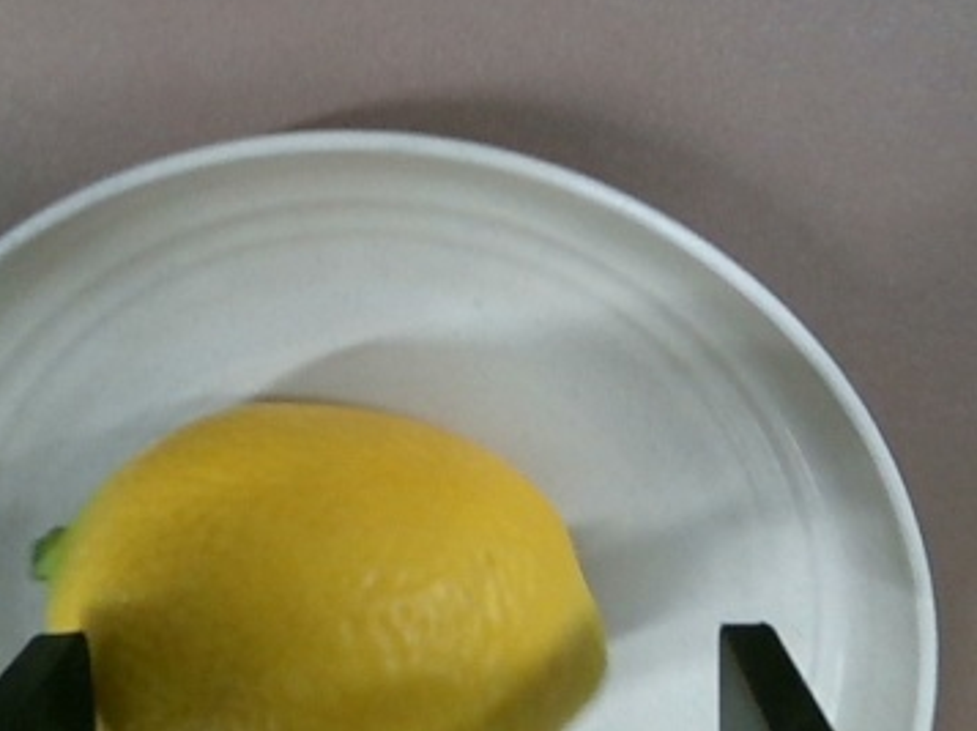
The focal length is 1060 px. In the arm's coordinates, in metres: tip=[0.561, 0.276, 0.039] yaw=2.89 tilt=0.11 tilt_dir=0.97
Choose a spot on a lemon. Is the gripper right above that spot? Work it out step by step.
Lemon: pixel (324, 625)
Going straight down, the gripper lands at: (410, 641)
Error right in the picture ≈ -0.008 m
Error up in the picture ≈ 0.020 m
Picture right, in the arm's axes = (cos(yaw), sin(yaw)) = (cos(2.89), sin(2.89)) = (-0.969, 0.249)
Picture up, in the arm's axes = (-sin(yaw), cos(yaw)) = (-0.249, -0.969)
Move = error right × picture right + error up × picture up = -0.008 × (-0.969, 0.249) + 0.020 × (-0.249, -0.969) = (0.003, -0.021) m
New position = tip + move = (0.561, 0.276) + (0.003, -0.021) = (0.564, 0.255) m
Distance to move = √(0.003² + (-0.021)²) = 0.021 m
Lined up (within 0.02 m)? 0.021 ≥ 0.02, so no
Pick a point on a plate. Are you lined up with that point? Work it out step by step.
Plate: pixel (420, 212)
Going straight down, the gripper lands at: (410, 641)
Error right in the picture ≈ 0.000 m
Error up in the picture ≈ 0.063 m
Picture right, in the arm's axes = (cos(yaw), sin(yaw)) = (cos(2.89), sin(2.89)) = (-0.969, 0.249)
Picture up, in the arm's axes = (-sin(yaw), cos(yaw)) = (-0.249, -0.969)
Move = error right × picture right + error up × picture up = 0.000 × (-0.969, 0.249) + 0.063 × (-0.249, -0.969) = (-0.016, -0.061) m
New position = tip + move = (0.561, 0.276) + (-0.016, -0.061) = (0.545, 0.215) m
Distance to move = √((-0.016)² + (-0.061)²) = 0.063 m
Lined up (within 0.02 m)? 0.063 ≥ 0.02, so no
